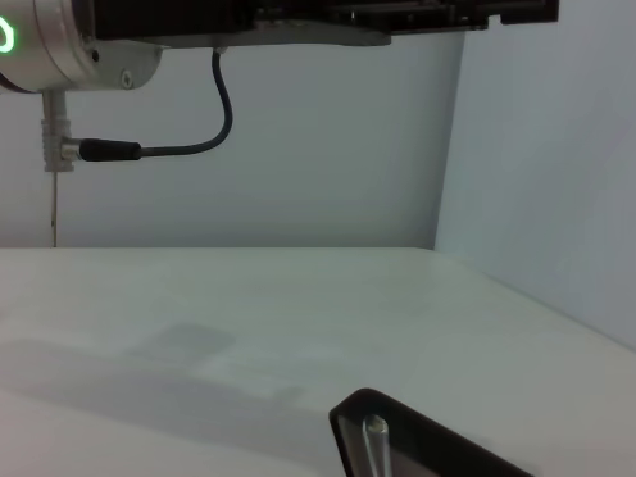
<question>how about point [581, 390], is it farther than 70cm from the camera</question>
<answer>No</answer>
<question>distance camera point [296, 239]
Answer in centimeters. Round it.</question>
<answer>The depth is 72cm.</answer>
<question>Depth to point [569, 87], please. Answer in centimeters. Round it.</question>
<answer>The camera is 58cm from point [569, 87].</answer>
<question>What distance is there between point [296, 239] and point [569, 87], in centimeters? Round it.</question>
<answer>Looks like 27cm.</answer>
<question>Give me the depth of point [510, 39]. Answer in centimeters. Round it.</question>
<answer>Looks like 65cm.</answer>
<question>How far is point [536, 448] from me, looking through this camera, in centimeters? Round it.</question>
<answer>38cm from the camera.</answer>
